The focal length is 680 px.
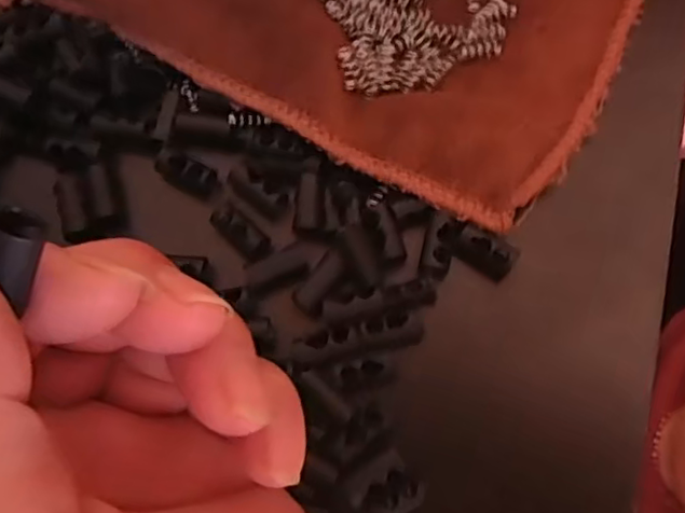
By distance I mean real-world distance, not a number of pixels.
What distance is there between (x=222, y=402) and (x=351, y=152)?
0.325ft

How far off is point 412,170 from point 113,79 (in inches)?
3.91

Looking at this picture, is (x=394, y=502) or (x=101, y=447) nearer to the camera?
(x=101, y=447)

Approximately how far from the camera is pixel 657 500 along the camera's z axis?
0.303 meters

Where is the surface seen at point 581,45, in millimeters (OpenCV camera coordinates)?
(78, -69, 220)

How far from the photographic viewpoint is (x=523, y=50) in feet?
0.722

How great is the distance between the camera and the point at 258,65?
21.0 cm

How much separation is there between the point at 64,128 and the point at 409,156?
11.1cm

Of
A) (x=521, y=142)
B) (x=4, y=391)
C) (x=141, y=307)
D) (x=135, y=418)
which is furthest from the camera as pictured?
(x=521, y=142)

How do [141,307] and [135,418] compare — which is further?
[135,418]

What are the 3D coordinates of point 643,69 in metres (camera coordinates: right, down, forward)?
(0.141, -0.088, 0.317)

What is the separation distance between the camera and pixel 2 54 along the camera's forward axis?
0.217m

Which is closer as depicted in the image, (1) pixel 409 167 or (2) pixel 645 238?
(1) pixel 409 167

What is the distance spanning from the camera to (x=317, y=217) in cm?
20.5

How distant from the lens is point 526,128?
20.8 cm

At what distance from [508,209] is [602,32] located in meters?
0.074

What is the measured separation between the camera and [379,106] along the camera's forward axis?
0.690ft

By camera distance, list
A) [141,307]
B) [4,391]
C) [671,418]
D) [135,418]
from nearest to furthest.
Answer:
[4,391], [141,307], [135,418], [671,418]

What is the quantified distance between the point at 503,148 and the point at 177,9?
110 mm

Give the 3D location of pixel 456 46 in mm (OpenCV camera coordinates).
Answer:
(37, -68, 220)

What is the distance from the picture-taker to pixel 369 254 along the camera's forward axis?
7.80 inches

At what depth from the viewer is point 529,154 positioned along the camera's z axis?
0.670 ft

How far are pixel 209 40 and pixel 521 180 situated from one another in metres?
0.105
